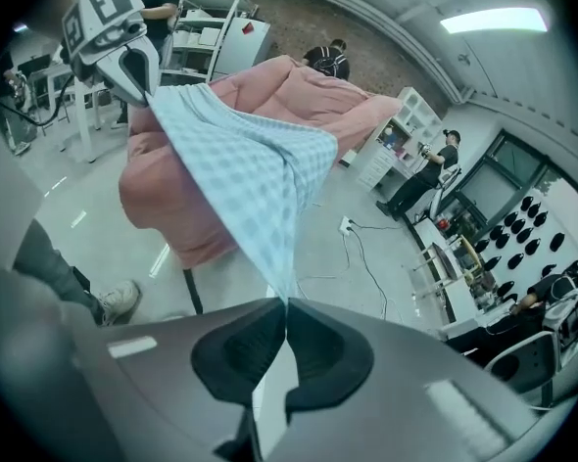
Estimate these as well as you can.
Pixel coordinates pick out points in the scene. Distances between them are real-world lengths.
Point (x=411, y=217) to point (x=390, y=188), how far? Tell me briefly. Around 0.70 meters.
What's the z-distance of point (x=398, y=207) from the camera? Tell me briefly. Roughly 2.22 meters.
Camera distance of point (x=376, y=224)? Tell me briefly. 1.71 meters or so.
Depth of point (x=390, y=188) from the viewer? Tell me briefly. Close to 2.49 meters.
Is point (x=175, y=300) less than 0.91 meters away from where the picture was taken? Write 1 for yes and 0 for no. 1
am i right that point (x=295, y=92) is further from camera than point (x=411, y=217)
Write 1 for yes and 0 for no. 0
What's the camera's distance to point (x=365, y=240)? Tell me briefly. The camera is 1.37 meters from point (x=365, y=240).
